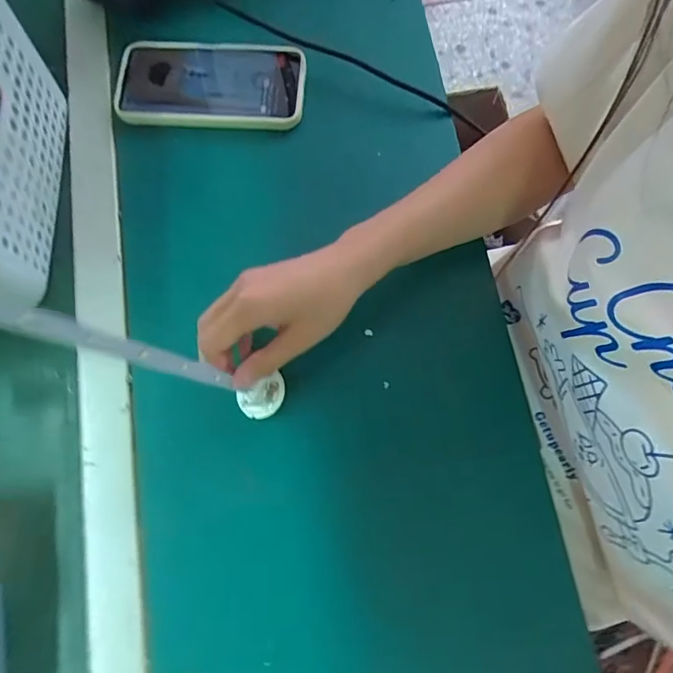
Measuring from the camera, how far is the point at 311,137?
44.5 cm

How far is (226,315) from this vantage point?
0.996 feet

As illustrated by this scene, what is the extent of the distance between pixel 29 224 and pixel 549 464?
44.7cm

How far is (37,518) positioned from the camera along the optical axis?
0.36 metres

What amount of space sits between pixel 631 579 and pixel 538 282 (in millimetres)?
203

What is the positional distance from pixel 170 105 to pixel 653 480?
44.0cm

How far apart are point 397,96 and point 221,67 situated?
0.15 m

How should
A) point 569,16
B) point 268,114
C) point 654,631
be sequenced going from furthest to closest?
point 569,16, point 268,114, point 654,631

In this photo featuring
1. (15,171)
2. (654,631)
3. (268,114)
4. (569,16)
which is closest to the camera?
(654,631)

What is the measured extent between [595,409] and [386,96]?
30.4 centimetres

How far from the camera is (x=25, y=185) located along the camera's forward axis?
1.203 feet

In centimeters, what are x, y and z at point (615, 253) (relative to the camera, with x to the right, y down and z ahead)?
(14.2, -4.2, 24.4)

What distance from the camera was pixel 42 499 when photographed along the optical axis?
363 millimetres

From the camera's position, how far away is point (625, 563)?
0.31m

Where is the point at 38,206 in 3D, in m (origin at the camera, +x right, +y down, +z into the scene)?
(-0.240, -0.105, 0.386)

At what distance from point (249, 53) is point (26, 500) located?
40.9 centimetres

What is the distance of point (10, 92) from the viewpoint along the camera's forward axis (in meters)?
0.35

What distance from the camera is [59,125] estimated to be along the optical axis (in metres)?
0.42

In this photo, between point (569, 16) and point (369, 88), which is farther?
point (569, 16)

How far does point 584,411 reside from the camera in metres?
0.29

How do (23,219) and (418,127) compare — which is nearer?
(23,219)

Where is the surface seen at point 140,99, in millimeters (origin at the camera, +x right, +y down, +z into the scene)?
(-170, -205, 416)

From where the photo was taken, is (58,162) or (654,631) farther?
(58,162)
